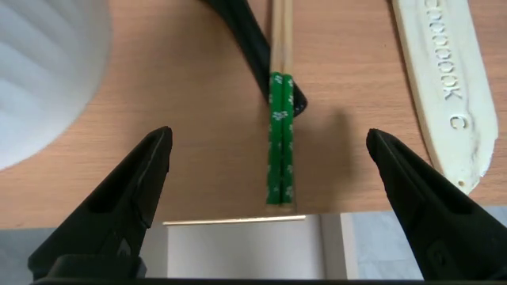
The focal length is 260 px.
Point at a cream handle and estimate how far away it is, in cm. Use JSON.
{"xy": [447, 87], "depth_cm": 15.6}
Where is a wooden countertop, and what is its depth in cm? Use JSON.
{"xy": [207, 174], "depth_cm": 15.4}
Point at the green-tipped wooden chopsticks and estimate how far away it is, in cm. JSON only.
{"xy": [280, 134], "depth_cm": 15.2}
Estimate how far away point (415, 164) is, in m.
0.098
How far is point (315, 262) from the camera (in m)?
0.533
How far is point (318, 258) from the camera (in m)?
0.535
